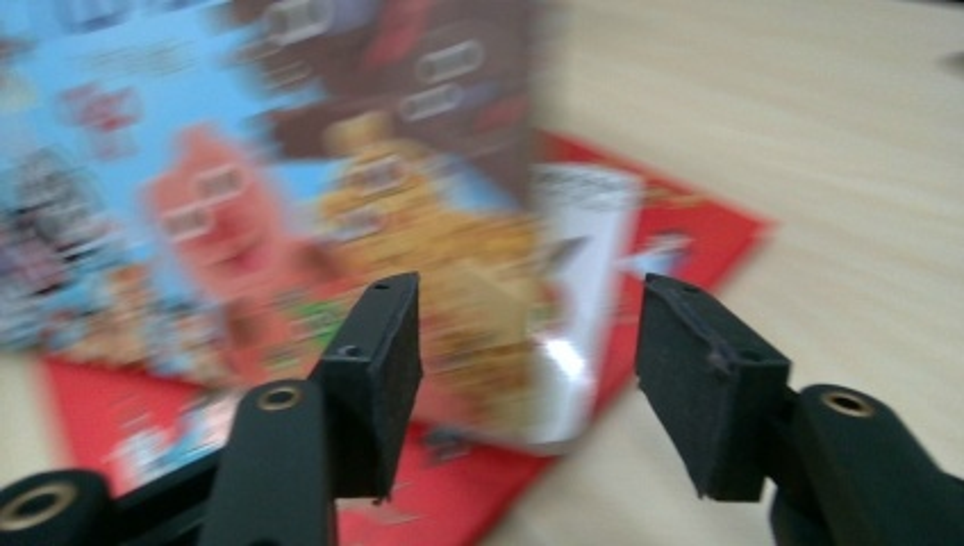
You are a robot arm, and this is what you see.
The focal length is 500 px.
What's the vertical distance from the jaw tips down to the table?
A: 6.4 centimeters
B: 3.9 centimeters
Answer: A
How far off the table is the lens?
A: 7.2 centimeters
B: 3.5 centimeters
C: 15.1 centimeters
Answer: C
